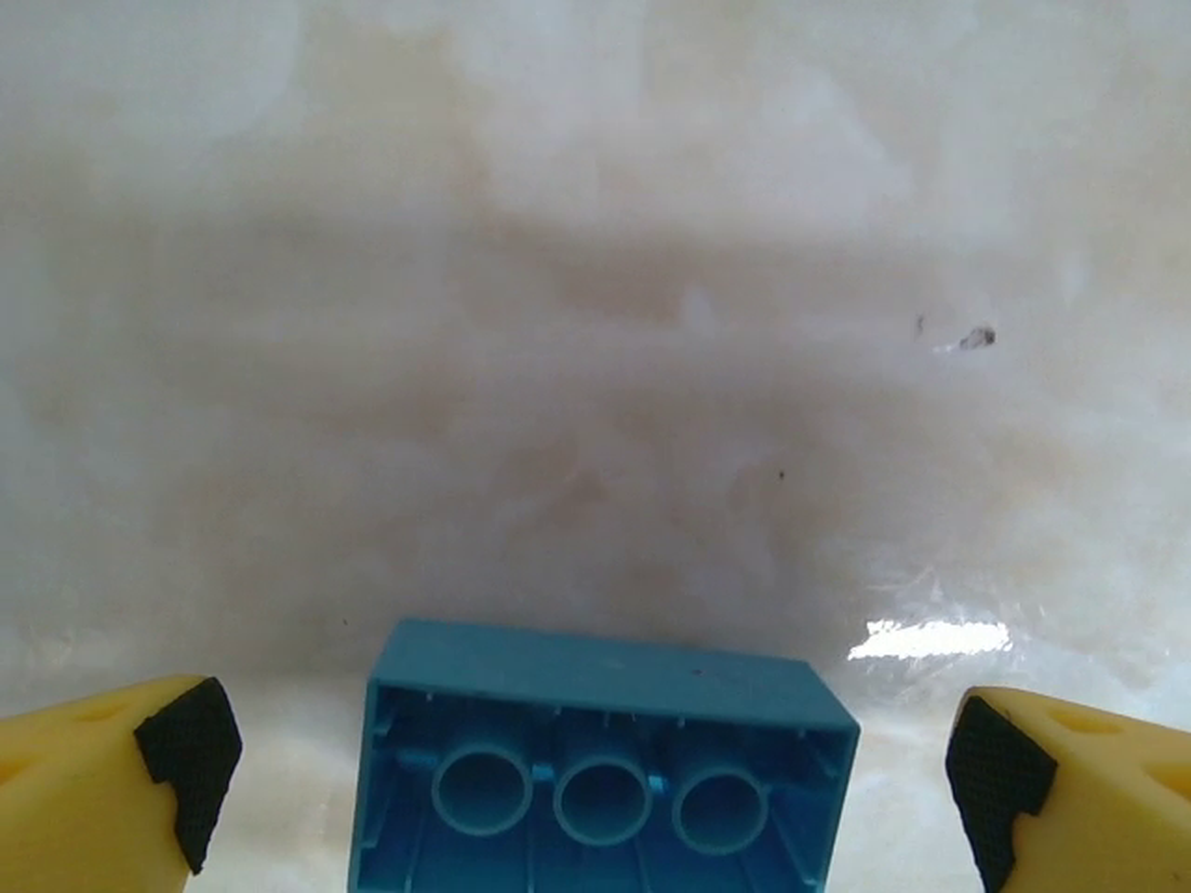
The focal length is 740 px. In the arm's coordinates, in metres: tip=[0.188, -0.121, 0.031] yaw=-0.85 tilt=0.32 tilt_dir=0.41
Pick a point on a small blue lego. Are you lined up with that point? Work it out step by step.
Small blue lego: pixel (737, 771)
Spot straight below the gripper: (588, 713)
Offset right in the image ≈ 0.020 m
Offset up in the image ≈ -0.008 m
Image right, in the arm's axes = (cos(yaw), sin(yaw)) = (cos(-0.85), sin(-0.85)) = (0.660, -0.751)
Image up, in the arm's axes = (-sin(yaw), cos(yaw)) = (0.751, 0.660)
Move = offset right × image right + offset up × image up = 0.020 × (0.660, -0.751) + (-0.008) × (0.751, 0.660) = (0.007, -0.020) m
Target = tip + move = (0.188, -0.121) + (0.007, -0.020) = (0.195, -0.141) m
Length of the move = √(0.007² + (-0.020)²) = 0.021 m
Lined up (within 0.02 m)? 0.021 ≥ 0.02, so no
